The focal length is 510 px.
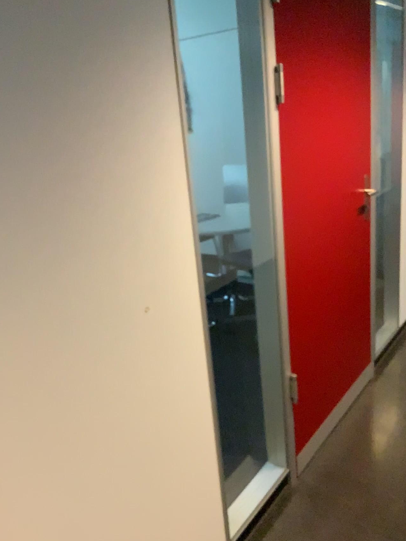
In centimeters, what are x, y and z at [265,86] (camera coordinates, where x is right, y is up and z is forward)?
(20, 60, 167)

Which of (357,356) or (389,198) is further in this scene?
(389,198)

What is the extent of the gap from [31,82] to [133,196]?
0.35 m

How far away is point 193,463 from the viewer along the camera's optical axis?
1524 mm

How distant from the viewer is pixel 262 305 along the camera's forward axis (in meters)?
1.89

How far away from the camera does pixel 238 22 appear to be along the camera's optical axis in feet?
5.44

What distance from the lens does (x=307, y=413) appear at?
225 cm

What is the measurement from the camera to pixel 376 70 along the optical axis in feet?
9.01

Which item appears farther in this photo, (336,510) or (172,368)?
(336,510)

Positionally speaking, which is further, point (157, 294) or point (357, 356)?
point (357, 356)

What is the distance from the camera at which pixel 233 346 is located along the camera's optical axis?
3.44 metres

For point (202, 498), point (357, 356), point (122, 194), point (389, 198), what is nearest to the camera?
point (122, 194)

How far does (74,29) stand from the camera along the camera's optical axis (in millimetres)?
1025

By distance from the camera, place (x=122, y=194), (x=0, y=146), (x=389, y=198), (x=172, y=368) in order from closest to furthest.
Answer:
1. (x=0, y=146)
2. (x=122, y=194)
3. (x=172, y=368)
4. (x=389, y=198)

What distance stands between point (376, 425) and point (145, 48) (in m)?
2.02

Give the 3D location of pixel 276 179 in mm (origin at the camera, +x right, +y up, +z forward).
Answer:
(256, 315, 1783)

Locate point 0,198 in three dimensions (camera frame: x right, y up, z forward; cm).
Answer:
(-37, 13, 93)

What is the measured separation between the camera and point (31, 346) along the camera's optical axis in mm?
1014

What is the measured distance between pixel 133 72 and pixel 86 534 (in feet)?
3.56

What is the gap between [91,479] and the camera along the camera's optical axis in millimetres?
1185

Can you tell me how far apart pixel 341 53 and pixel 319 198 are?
62 cm

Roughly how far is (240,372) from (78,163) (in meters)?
2.26

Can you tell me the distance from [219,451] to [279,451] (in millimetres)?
348
